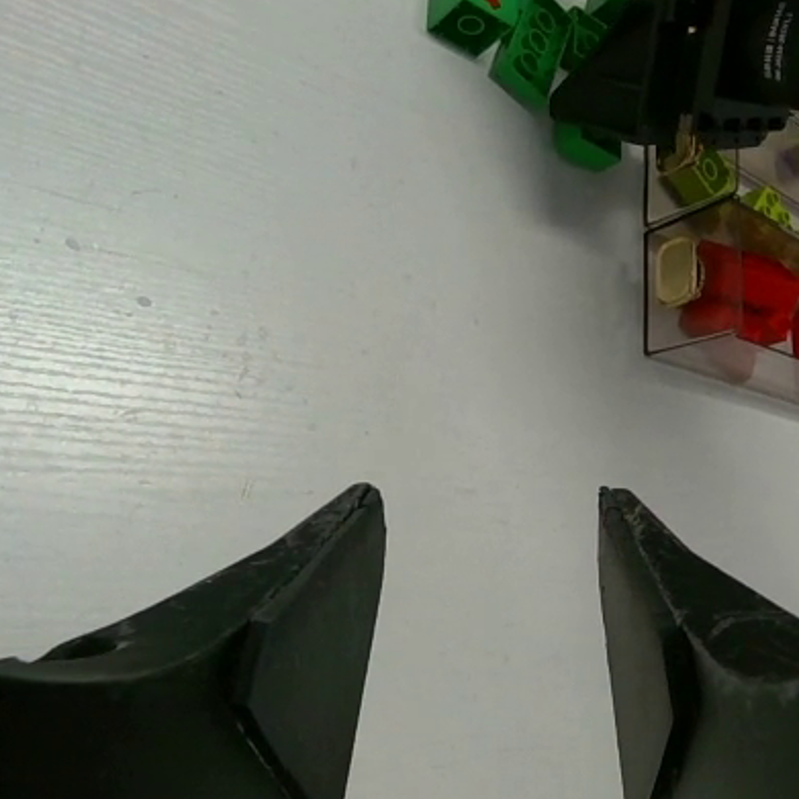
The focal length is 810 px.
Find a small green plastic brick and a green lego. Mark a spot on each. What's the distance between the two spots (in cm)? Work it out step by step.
Small green plastic brick: pixel (477, 7), depth: about 37.6 cm
Green lego: pixel (595, 152), depth: about 43.3 cm
Difference in the image plane: about 7.9 cm
Depth difference = 43.3 - 37.6 = 5.7 cm
Distance = sqrt(difference in the image plane^2 + depth difference^2) = sqrt(7.9^2 + 5.7^2) = 9.7 cm
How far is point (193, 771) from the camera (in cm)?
6.5
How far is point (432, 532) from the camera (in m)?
0.35
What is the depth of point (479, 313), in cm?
38.9
